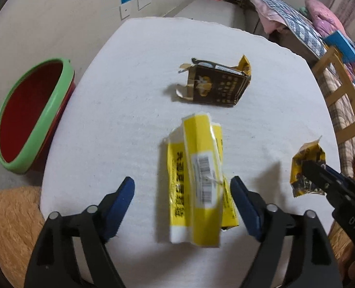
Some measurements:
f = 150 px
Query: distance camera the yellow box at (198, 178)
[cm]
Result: 11.8
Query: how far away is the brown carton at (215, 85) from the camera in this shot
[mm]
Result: 171
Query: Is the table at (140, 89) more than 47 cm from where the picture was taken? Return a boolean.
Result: false
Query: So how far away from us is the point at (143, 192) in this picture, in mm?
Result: 153
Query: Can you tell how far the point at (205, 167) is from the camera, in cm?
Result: 11.8
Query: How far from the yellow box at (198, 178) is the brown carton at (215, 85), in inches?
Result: 4.7
